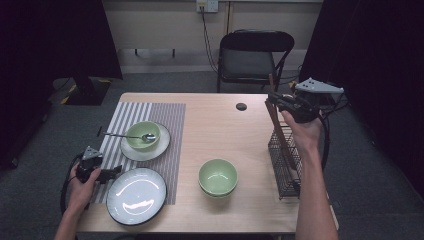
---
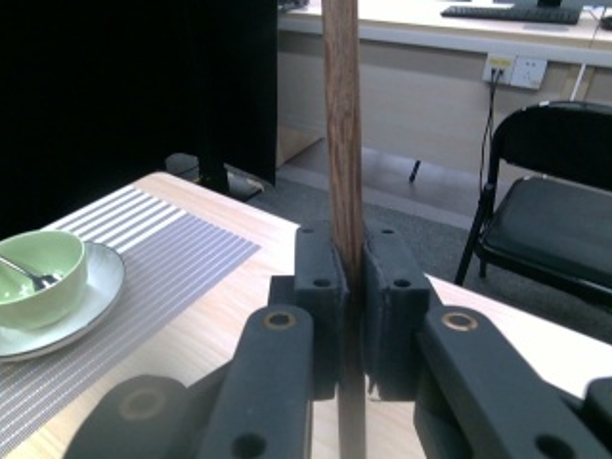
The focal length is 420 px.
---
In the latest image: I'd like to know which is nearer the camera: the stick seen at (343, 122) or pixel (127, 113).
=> The stick seen at (343, 122)
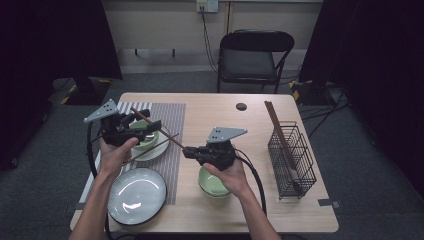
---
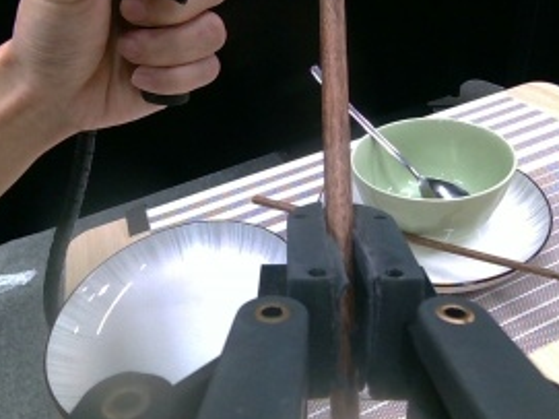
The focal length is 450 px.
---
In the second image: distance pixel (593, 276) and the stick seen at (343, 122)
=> 37.6 inches
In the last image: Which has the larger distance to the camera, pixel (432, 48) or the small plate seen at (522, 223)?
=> Pixel (432, 48)
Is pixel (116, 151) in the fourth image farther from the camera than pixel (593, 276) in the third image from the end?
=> Yep
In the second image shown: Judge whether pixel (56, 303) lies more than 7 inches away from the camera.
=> Yep
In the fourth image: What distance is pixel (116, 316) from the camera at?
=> 13.1 inches
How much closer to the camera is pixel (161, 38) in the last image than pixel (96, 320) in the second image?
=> 8.9 inches
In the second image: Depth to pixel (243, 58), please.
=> 58.0 inches
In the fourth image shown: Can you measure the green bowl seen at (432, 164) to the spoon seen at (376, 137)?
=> 2.2 inches
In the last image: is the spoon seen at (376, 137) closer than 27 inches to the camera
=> Yep
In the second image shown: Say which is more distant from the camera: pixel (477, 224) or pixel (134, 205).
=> Pixel (477, 224)
